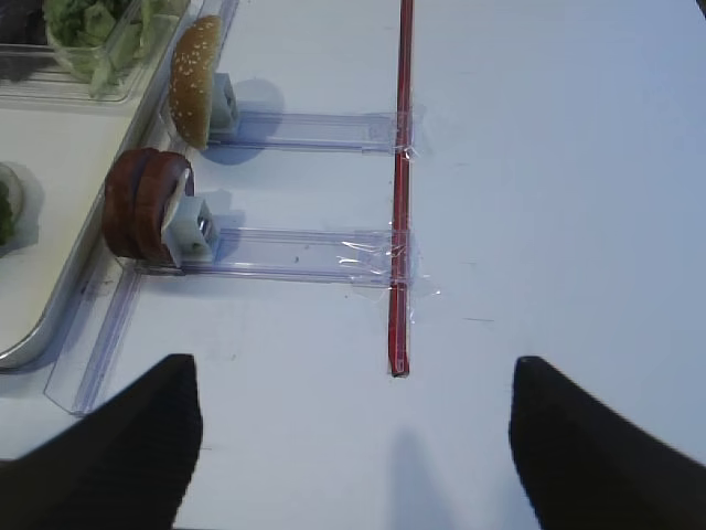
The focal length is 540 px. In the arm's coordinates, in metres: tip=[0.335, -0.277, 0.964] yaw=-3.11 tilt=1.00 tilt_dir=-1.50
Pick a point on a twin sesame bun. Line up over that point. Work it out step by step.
Twin sesame bun: at (194, 55)
Going straight down, the gripper lands at: (373, 524)
Offset right in the picture ~ -0.102 m
Offset up in the picture ~ 0.246 m
Picture right, in the arm's axes = (cos(yaw), sin(yaw)) = (cos(-3.11), sin(-3.11)) = (-1.000, -0.032)
Picture up, in the arm's axes = (-sin(yaw), cos(yaw)) = (0.032, -1.000)
Move = offset right * picture right + offset up * picture up = -0.102 * (-1.000, -0.032) + 0.246 * (0.032, -1.000) = (0.110, -0.243) m
New position = tip + move = (0.335, -0.277) + (0.110, -0.243) = (0.445, -0.520) m
Length of the move = sqrt(0.110**2 + (-0.243)**2) = 0.267 m
Lined up already (within 0.02 m)? 0.267 >= 0.02, so no
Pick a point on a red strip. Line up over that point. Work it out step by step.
Red strip: at (398, 330)
Going straight down, the gripper lands at: (373, 524)
Offset right in the picture ~ 0.016 m
Offset up in the picture ~ 0.101 m
Picture right, in the arm's axes = (cos(yaw), sin(yaw)) = (cos(-3.11), sin(-3.11)) = (-1.000, -0.032)
Picture up, in the arm's axes = (-sin(yaw), cos(yaw)) = (0.032, -1.000)
Move = offset right * picture right + offset up * picture up = 0.016 * (-1.000, -0.032) + 0.101 * (0.032, -1.000) = (-0.013, -0.102) m
New position = tip + move = (0.335, -0.277) + (-0.013, -0.102) = (0.322, -0.379) m
Length of the move = sqrt((-0.013)**2 + (-0.102)**2) = 0.103 m
Lined up already (within 0.02 m)? 0.103 >= 0.02, so no
